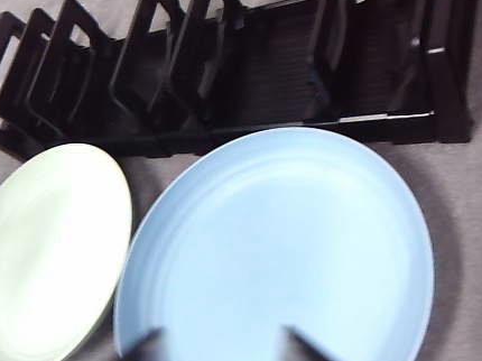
Query: fingertips—the blue plate at pixel [290, 227] distance? Answer in inches. Roughly is fine. Number only.
Result: 8
